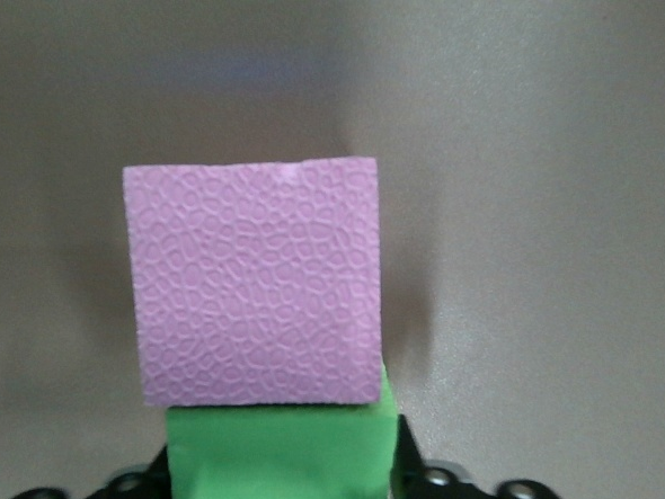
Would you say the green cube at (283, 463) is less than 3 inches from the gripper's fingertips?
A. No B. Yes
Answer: B. Yes
